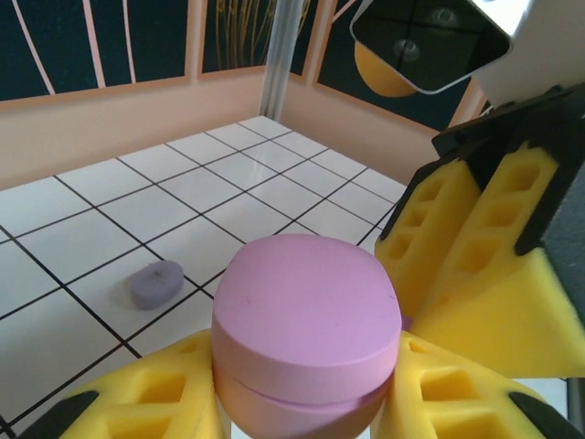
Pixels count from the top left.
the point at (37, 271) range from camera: 38.7 centimetres
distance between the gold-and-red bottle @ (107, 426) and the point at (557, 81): gold-and-red bottle not found
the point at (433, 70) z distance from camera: 11.7 centimetres
